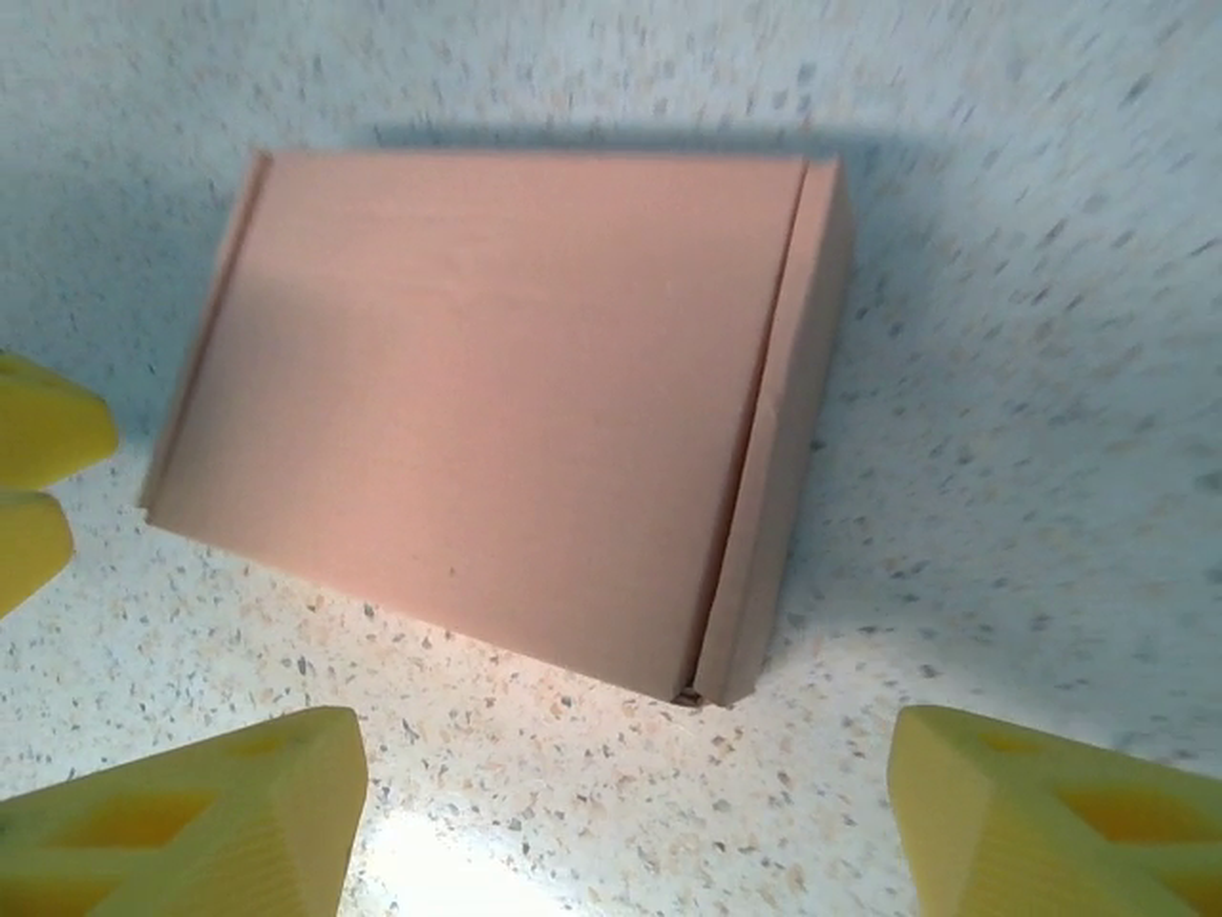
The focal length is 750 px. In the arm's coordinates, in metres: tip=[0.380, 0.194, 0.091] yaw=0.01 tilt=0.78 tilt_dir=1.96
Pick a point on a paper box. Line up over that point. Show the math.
Paper box: at (506, 402)
Spot straight below the gripper: (700, 720)
Error right in the image ~ -0.036 m
Error up in the image ~ 0.060 m
Image right, in the arm's axes = (cos(yaw), sin(yaw)) = (cos(0.01), sin(0.01)) = (1.000, 0.010)
Image up, in the arm's axes = (-sin(yaw), cos(yaw)) = (-0.010, 1.000)
Move = error right * image right + error up * image up = -0.036 * (1.000, 0.010) + 0.060 * (-0.010, 1.000) = (-0.037, 0.060) m
Target = tip + move = (0.380, 0.194) + (-0.037, 0.060) = (0.343, 0.254) m
Distance to move = sqrt((-0.037)**2 + 0.060**2) = 0.070 m
Already lined up (within 0.02 m)? 0.070 >= 0.02, so no
